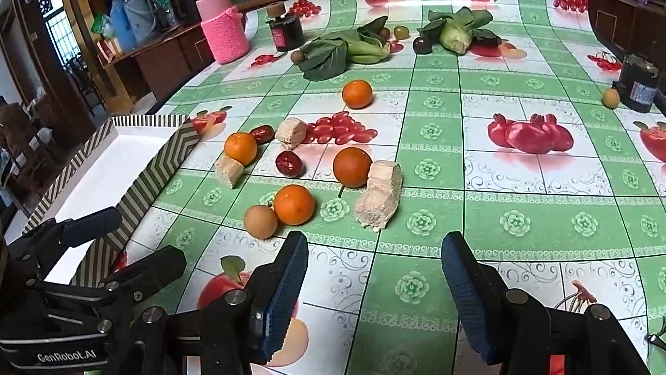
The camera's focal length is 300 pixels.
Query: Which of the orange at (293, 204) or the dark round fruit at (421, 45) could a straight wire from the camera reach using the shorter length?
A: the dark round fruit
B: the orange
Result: B: the orange
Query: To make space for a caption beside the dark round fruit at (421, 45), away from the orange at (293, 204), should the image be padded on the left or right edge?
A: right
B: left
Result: A: right
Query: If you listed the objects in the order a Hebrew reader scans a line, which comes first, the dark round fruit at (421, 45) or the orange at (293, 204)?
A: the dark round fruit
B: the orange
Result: A: the dark round fruit
